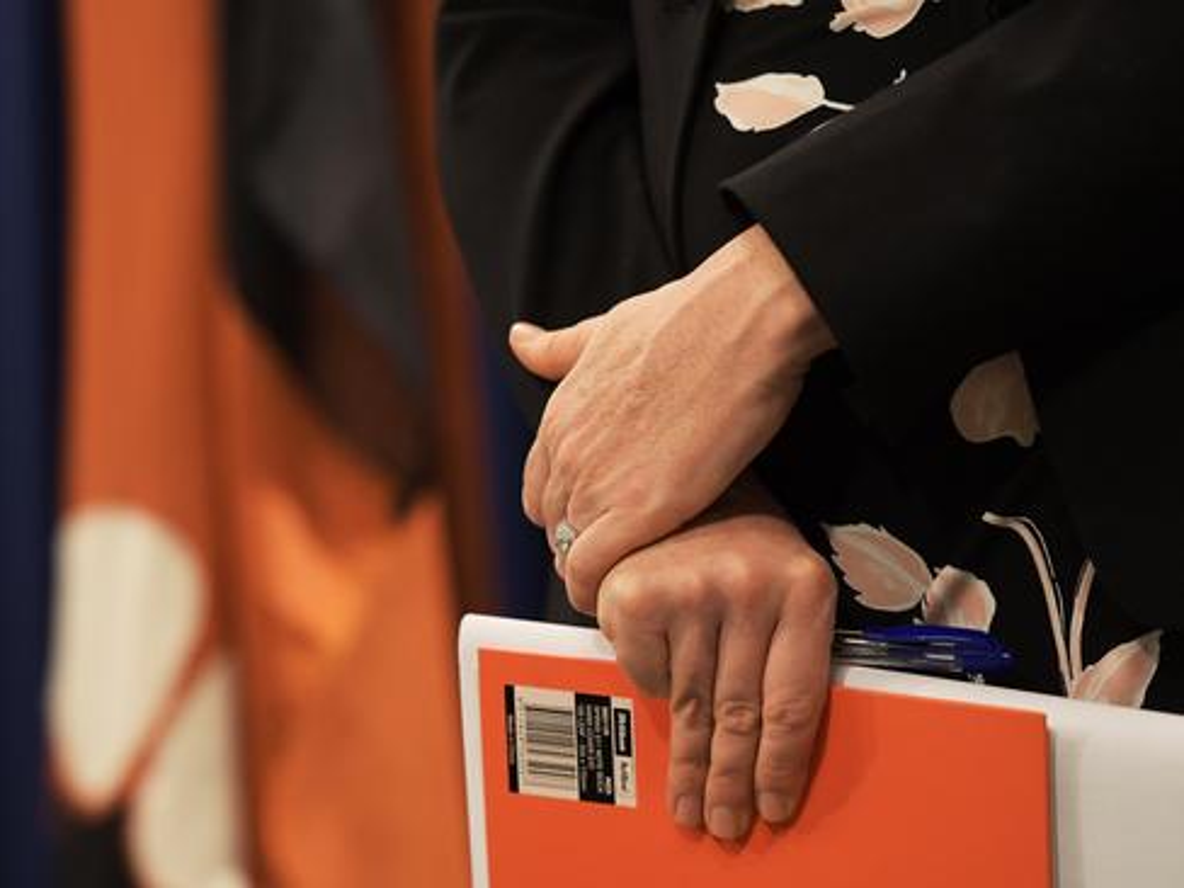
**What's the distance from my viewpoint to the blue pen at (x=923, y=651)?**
Roughly 113.3 cm.

